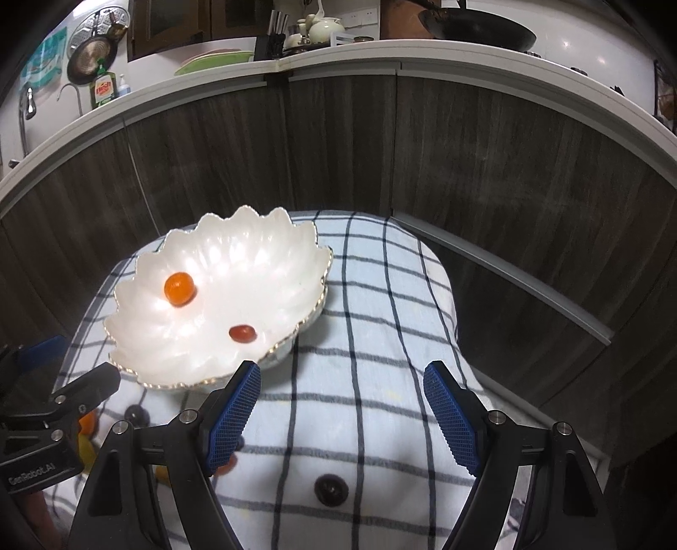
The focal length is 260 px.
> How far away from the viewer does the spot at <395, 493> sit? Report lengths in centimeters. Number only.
15.7
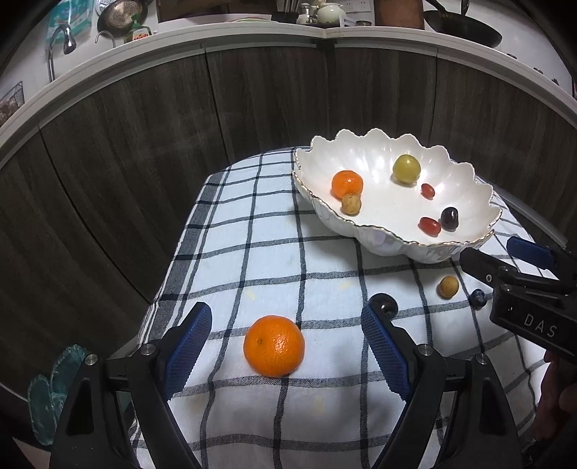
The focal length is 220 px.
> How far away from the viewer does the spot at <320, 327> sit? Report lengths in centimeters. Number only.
17.9
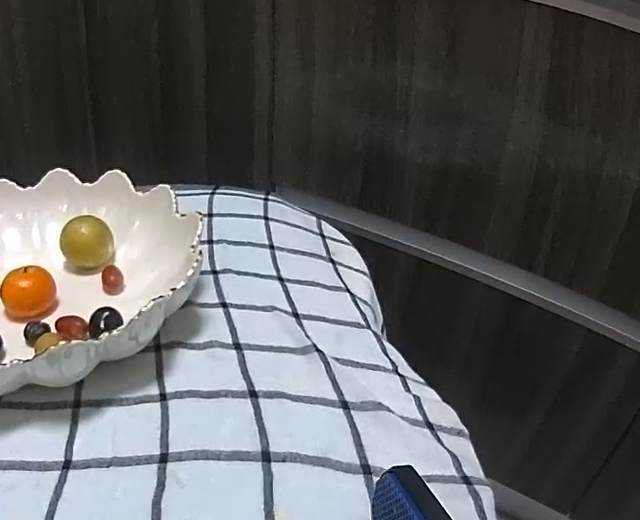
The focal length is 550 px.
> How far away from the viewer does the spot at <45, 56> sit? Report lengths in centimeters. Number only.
78.1
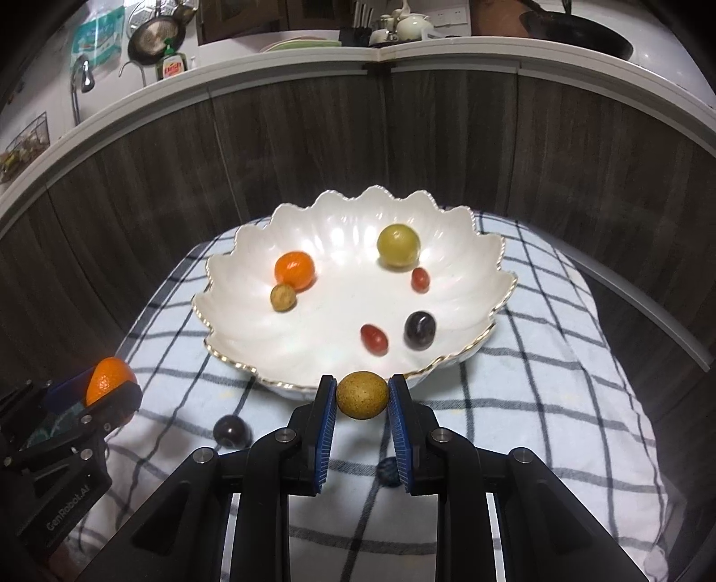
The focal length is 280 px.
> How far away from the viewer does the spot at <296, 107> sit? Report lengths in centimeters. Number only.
48.7
